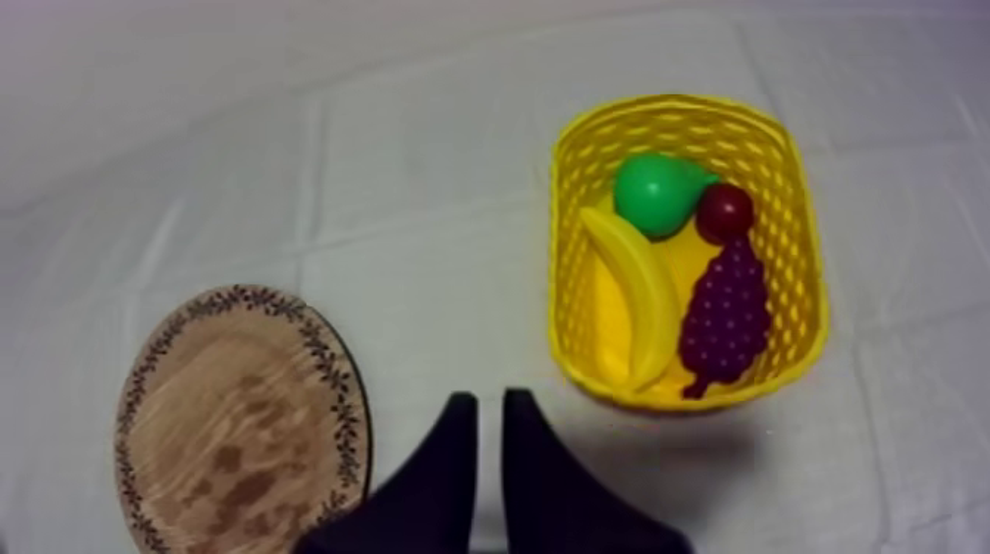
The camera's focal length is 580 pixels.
the green pear at (657, 192) width, estimated - 3 inches
the wooden board at (236, 422) distance to camera - 18 inches
distance from camera to the banana at (634, 295) - 17 inches
the small red fruit at (724, 214) camera depth - 17 inches
the green pear at (657, 192) z distance from camera - 17 inches
